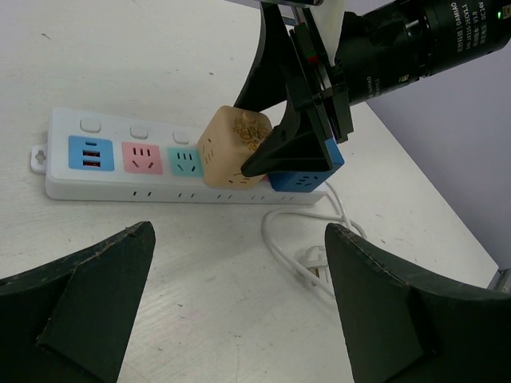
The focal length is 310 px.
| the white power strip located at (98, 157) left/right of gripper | Left |
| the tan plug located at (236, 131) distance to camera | 27.6 centimeters |
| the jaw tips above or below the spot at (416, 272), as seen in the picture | Above |
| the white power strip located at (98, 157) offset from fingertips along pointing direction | 10.9 centimeters |
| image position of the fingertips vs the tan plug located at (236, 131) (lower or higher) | Lower |
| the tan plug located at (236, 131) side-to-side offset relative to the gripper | Left 0.7 centimeters |
